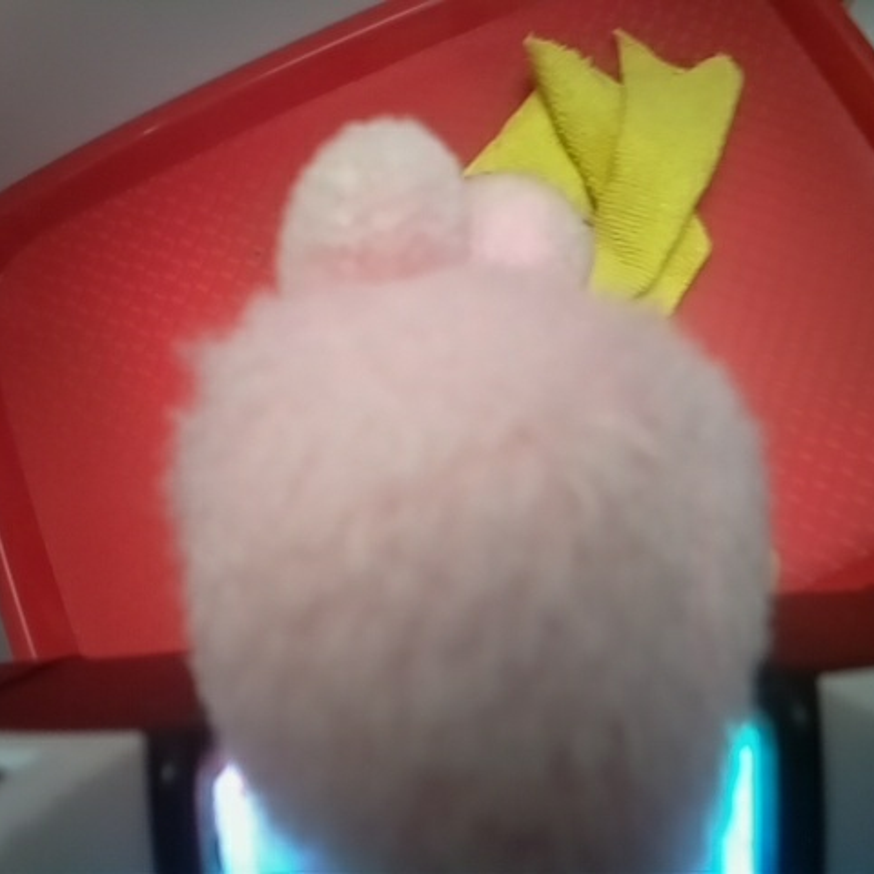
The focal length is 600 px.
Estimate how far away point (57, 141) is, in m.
0.256
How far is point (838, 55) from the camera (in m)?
0.255
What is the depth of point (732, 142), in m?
0.256
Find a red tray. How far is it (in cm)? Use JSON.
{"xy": [865, 308], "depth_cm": 24.4}
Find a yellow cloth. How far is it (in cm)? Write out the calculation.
Location: (630, 146)
Edges: (495, 140), (705, 186)
Span in pixels = √((705 − 495)² + (186 − 140)²) = 215 px
Real span ≈ 9.0 cm
Depth = focal length × real span ÷ span in pixels = 600 × 9.0 ÷ 215 = 25.1 cm
